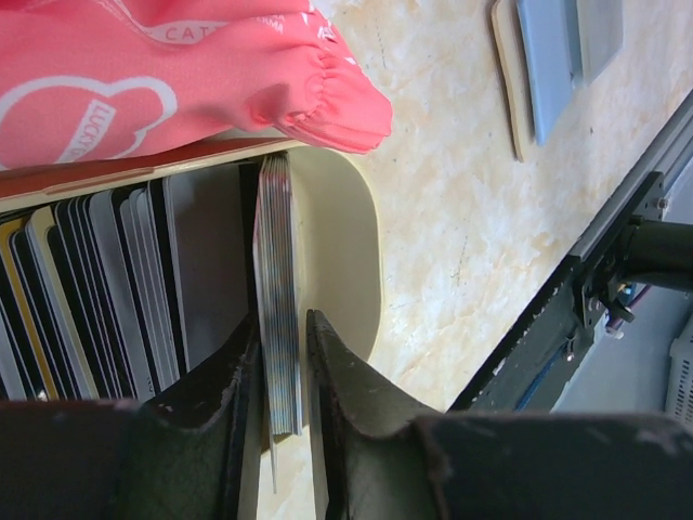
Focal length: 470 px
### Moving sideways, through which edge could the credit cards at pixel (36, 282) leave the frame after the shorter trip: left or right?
left

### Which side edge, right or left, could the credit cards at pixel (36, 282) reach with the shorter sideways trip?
left

